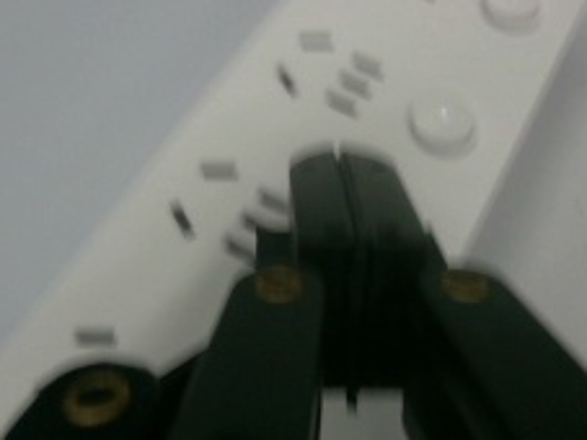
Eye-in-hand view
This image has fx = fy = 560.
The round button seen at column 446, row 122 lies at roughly 12.7 centimetres from the camera.
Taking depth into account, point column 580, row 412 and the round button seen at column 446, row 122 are 8.2 centimetres apart.
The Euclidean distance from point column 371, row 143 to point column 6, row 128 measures 11.1 centimetres.
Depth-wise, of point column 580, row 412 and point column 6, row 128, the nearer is point column 580, row 412.
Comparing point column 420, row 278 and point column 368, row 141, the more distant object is point column 368, row 141.
